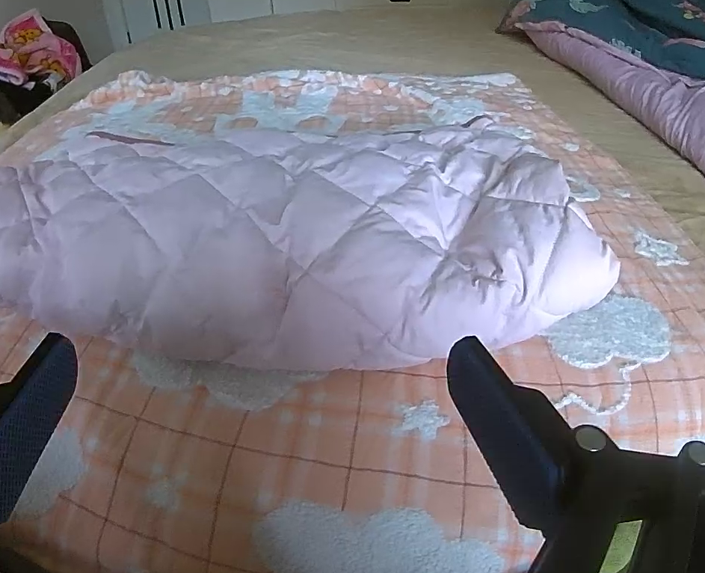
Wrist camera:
Relative to the camera, is the point at (442, 241) nearer than the point at (586, 306)? Yes or no? Answer: No
How far does the camera sit from the point at (426, 322)? Answer: About 11.1 inches
The point at (53, 487) or the point at (628, 14), farther from camera? Answer: The point at (628, 14)
